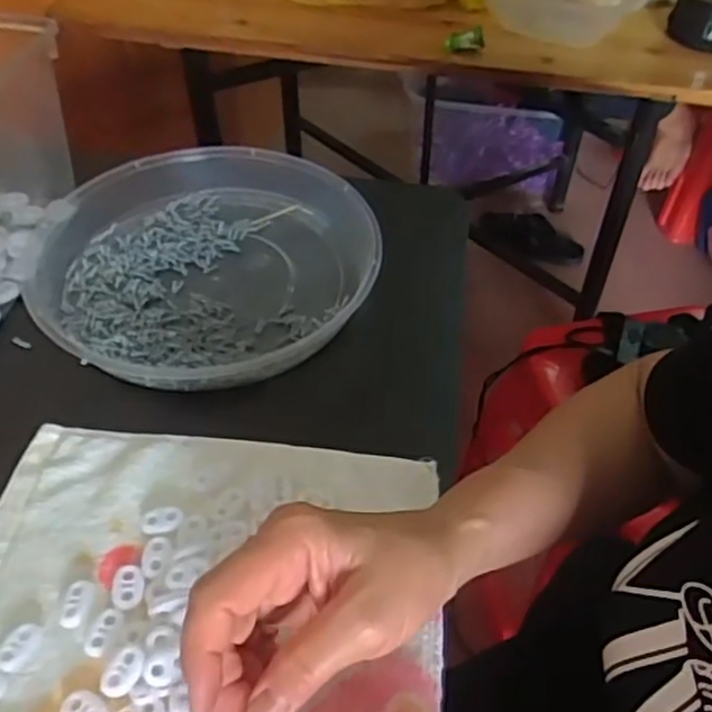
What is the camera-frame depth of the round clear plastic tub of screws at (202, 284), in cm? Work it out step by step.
Edges: (32, 269), (380, 269)
True span across the view ~ 24.9 cm
Span in the image = 380 - 32 = 348 px
Focal length ~ 730 px
Depth = focal length * true span / span in the image = 730 * 24.9 / 348 = 52.2 cm
